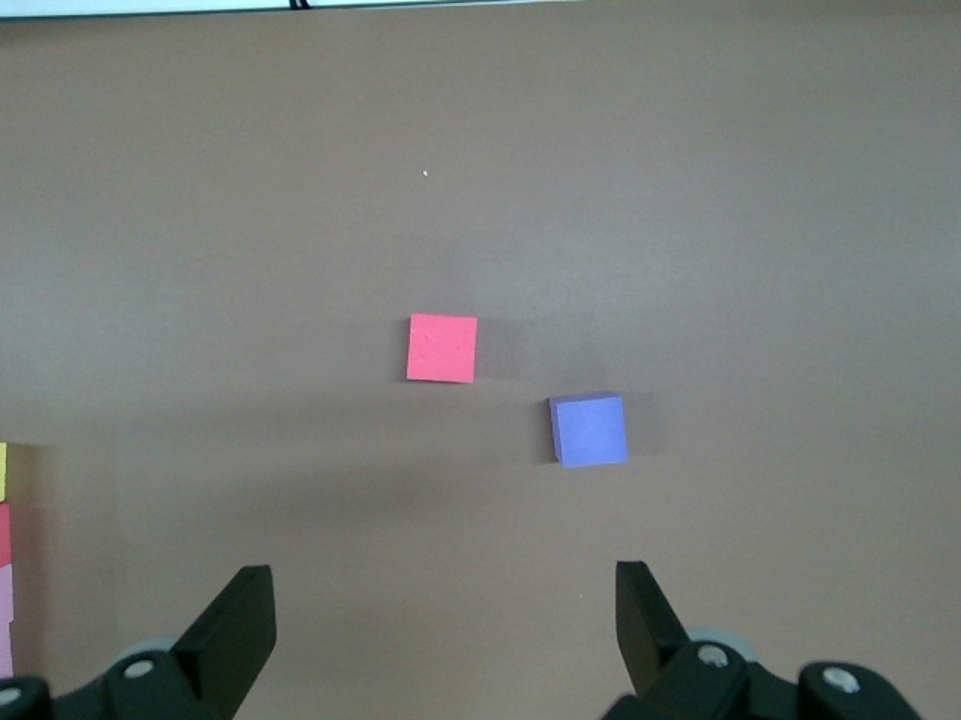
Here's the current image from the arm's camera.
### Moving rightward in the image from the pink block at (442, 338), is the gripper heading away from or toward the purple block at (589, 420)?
Toward.

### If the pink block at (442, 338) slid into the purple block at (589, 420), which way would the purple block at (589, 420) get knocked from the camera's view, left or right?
Right.

